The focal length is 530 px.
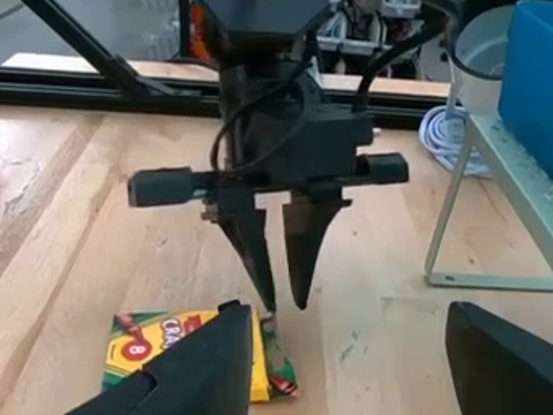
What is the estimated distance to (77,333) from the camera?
346mm

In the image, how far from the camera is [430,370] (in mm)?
336

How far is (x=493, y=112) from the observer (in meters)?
0.494

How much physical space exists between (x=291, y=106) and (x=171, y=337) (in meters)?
0.164

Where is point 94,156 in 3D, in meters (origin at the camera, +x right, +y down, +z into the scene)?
(-0.187, -0.052, 0.551)

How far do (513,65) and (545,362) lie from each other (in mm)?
285

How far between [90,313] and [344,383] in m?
0.180

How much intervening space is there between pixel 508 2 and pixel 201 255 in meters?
0.380

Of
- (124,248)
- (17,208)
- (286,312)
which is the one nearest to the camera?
(286,312)

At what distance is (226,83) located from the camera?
32.3 centimetres

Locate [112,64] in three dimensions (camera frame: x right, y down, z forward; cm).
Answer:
(-18.8, -16.4, 61.7)

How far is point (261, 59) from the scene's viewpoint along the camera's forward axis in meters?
0.304

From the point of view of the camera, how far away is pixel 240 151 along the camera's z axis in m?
0.315

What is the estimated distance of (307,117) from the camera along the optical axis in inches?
10.88

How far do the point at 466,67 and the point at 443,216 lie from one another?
7.02 inches

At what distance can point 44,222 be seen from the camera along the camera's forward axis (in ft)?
1.468

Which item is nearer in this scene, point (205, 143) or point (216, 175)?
point (216, 175)

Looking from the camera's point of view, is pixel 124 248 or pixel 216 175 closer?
pixel 216 175

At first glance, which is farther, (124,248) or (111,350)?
(124,248)

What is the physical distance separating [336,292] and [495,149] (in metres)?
0.158

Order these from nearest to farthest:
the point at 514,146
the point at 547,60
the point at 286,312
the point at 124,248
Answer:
the point at 547,60 < the point at 514,146 < the point at 286,312 < the point at 124,248

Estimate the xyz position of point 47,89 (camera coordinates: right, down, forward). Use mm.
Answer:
(-273, -140, 643)

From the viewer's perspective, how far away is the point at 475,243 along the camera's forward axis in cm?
45.6
